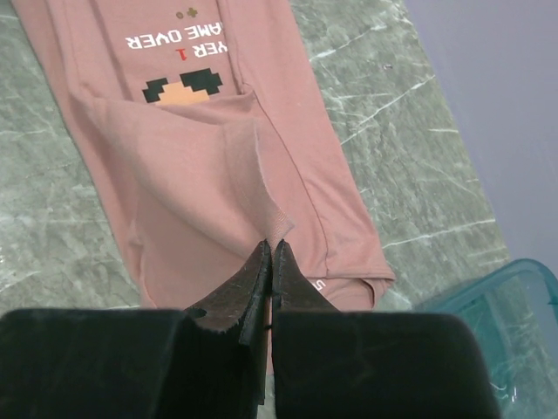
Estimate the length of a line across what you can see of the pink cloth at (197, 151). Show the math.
Actual size ≈ 26.2 cm
Edges: (97, 190), (323, 103)
Apparent size = √((323 − 97)² + (190 − 103)²) = 242 px
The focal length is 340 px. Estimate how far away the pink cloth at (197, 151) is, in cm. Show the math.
Depth = focal length × actual size ÷ apparent size = 340 × 26.2 ÷ 242 = 36.8 cm
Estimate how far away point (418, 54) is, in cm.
51.2
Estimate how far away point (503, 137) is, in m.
0.48
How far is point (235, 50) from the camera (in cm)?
37.4
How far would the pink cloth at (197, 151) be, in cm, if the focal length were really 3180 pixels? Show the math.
Depth = focal length × actual size ÷ apparent size = 3180 × 26.2 ÷ 242 = 344.3 cm
